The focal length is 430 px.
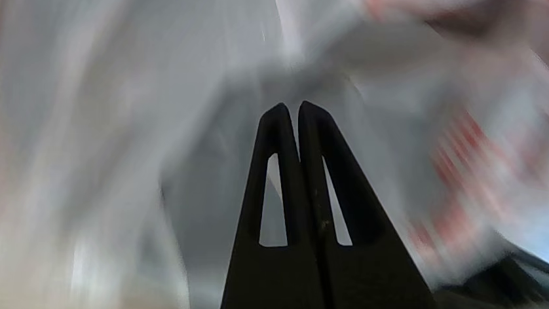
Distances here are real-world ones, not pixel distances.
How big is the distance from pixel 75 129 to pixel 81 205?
121 mm

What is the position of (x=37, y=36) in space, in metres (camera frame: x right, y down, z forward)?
(-0.221, -0.110, 0.379)

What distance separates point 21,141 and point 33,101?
0.058m

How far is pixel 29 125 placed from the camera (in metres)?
0.439

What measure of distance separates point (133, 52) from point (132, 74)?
0.025 metres

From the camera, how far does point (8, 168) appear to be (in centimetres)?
46.7

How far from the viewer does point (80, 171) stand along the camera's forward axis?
1.601ft

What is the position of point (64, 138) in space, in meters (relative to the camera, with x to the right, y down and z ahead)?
(-0.232, -0.018, 0.457)

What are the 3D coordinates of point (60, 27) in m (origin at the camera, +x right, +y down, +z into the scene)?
(-0.196, -0.116, 0.374)

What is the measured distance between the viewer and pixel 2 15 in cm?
36.1

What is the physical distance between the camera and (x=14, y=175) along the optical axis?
18.69 inches

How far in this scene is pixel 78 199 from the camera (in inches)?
20.43

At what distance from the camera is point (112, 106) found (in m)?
0.435

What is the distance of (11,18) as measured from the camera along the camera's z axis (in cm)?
36.5

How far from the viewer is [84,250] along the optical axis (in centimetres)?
58.2
